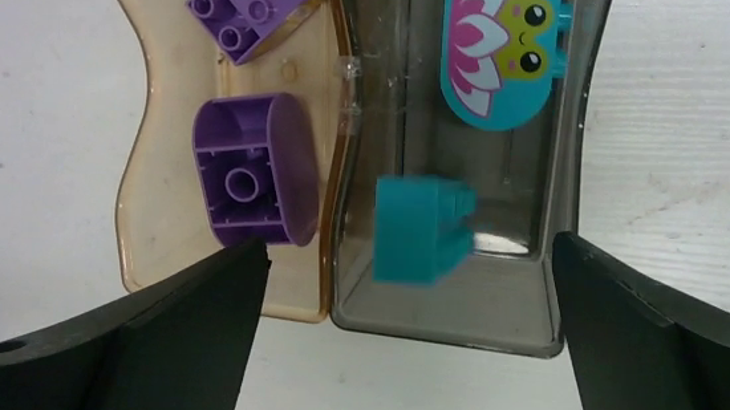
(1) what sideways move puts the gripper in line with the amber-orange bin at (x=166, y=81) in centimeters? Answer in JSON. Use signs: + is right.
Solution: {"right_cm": -9.3}
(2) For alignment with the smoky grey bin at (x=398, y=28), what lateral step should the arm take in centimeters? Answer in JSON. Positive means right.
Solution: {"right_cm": -0.6}
